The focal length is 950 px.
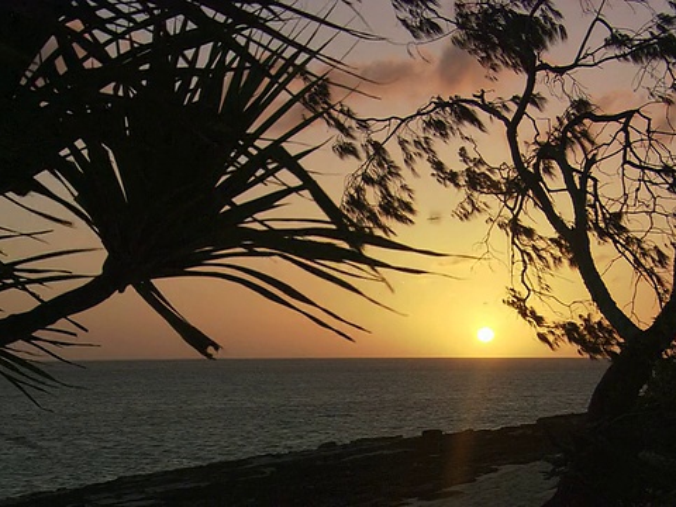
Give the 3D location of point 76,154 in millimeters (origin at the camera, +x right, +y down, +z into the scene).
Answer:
(-809, -308, 2947)

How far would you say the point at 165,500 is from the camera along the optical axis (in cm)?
1583

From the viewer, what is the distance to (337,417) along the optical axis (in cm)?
6858

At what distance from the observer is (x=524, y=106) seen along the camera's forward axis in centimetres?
1406

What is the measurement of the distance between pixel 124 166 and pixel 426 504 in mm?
10203

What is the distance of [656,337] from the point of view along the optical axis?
33.1ft

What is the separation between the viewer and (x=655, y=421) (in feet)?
31.9

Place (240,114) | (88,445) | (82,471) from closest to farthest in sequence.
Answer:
(240,114) < (82,471) < (88,445)

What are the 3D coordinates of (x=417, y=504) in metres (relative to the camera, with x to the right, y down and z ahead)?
(1.06, 3.35, 12.57)

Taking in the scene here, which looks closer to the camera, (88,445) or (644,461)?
(644,461)

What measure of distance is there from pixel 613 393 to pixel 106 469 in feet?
105

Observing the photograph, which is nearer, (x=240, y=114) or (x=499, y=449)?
(x=240, y=114)

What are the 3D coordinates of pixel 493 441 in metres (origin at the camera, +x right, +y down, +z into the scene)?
(3.37, 4.07, 20.41)

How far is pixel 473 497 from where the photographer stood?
12.4 metres

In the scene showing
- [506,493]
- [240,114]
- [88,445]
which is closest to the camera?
[240,114]

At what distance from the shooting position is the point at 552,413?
65.2 m

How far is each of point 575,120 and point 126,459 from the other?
3404cm

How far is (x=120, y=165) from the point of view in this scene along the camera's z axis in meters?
3.10

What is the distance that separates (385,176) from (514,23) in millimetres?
3218

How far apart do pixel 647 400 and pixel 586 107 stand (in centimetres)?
531

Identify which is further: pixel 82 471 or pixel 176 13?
pixel 82 471

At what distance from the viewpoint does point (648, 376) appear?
10.6 metres

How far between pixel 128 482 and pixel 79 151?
58.4 feet
